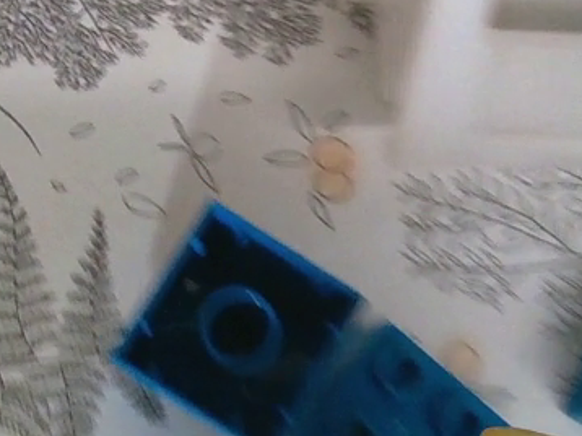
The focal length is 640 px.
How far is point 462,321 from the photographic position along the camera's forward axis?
15.8 centimetres

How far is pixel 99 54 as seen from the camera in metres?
0.153

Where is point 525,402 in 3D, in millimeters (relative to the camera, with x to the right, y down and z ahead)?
(55, 44, 157)

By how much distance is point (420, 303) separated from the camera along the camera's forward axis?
157 mm

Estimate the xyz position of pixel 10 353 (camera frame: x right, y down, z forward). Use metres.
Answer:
(-0.061, 0.030, 0.131)

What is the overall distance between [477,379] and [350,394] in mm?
43

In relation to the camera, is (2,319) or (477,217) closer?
(2,319)

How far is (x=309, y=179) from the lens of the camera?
15.8cm

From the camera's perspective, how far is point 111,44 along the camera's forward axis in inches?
6.07

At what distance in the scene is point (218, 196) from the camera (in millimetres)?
151

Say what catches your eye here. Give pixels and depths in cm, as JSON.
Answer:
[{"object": "blue brick", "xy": [239, 332], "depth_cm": 10.8}]

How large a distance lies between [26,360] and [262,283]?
6.0 centimetres

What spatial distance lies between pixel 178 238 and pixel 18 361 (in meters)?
0.045

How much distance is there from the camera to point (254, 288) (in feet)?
0.356

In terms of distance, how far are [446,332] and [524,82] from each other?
0.061m

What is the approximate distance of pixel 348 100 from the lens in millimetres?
166
